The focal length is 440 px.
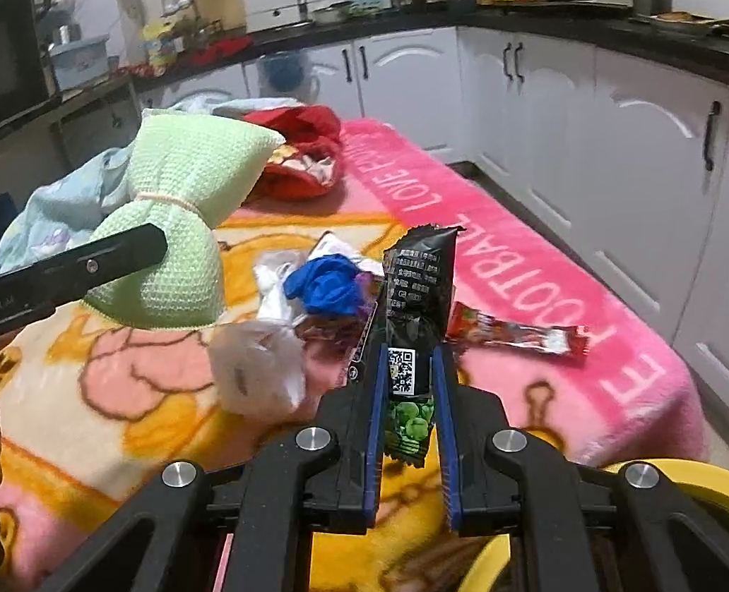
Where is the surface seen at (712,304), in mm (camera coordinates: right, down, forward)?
(661, 37, 636)

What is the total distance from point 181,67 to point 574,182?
54.38 inches

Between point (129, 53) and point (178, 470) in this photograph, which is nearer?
point (178, 470)

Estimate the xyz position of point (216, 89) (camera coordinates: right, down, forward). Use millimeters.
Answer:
(-560, -733, 1392)

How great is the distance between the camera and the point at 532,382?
0.288 m

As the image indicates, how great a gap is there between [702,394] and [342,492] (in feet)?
3.322

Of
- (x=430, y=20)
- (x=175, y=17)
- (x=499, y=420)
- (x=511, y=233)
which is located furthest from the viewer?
(x=175, y=17)

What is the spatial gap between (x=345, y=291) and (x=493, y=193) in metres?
1.496

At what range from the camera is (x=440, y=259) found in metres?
0.135

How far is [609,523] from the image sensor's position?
0.204ft

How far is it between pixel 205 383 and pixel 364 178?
15.10 inches

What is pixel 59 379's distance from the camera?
1.187 feet

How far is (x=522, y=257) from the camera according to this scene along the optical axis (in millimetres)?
405

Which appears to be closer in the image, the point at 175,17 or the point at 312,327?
the point at 312,327

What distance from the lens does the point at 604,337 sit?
304 mm

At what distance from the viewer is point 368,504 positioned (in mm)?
70

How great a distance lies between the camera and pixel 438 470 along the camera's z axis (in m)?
0.249
